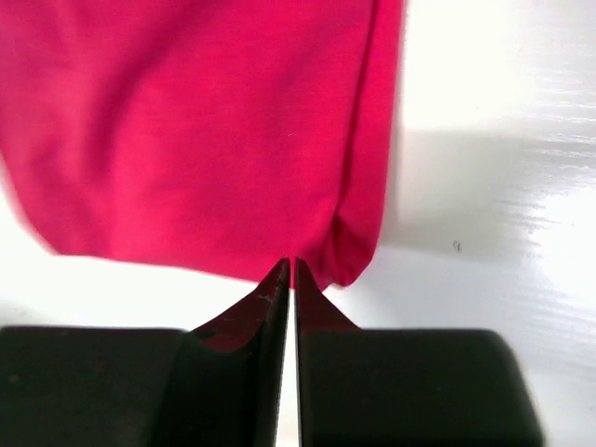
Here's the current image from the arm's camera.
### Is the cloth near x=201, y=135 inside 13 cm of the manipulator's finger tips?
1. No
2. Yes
2. Yes

